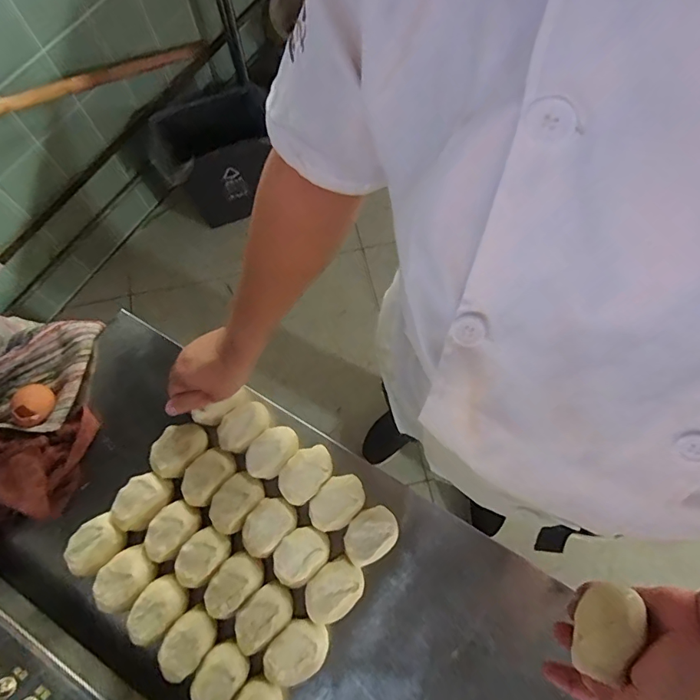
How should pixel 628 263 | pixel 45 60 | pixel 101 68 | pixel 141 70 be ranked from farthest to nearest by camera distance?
pixel 141 70
pixel 101 68
pixel 45 60
pixel 628 263

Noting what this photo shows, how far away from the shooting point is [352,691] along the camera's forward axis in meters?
0.497

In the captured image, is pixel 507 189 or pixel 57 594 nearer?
pixel 507 189

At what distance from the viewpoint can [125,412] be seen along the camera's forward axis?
0.609 m

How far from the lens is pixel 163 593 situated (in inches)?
19.58

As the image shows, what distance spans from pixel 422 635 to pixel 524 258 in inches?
18.08

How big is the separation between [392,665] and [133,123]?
1672 millimetres

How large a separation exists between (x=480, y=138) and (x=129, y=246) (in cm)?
180.3

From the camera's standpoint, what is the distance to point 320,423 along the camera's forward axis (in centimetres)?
138.5

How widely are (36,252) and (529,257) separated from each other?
5.300 ft

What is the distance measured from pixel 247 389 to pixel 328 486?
0.159 meters

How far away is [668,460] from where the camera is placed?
0.248 m

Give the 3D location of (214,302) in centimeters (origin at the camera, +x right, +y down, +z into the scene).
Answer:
(-49.5, -17.5, 165.3)

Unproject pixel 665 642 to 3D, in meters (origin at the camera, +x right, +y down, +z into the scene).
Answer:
(0.244, 0.227, 0.350)

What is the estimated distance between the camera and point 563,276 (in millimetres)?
230

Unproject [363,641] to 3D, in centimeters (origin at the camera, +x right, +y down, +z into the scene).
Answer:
(1.5, 32.6, 50.6)

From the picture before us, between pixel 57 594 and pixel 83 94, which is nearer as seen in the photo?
pixel 57 594

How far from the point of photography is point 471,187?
228 mm

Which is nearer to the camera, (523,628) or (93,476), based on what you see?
(523,628)

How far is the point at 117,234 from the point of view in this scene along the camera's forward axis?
1675 millimetres

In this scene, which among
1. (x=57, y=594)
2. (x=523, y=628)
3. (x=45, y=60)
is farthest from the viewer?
(x=45, y=60)

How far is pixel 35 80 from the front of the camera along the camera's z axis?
3.767 ft

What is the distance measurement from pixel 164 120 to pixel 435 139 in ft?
5.007
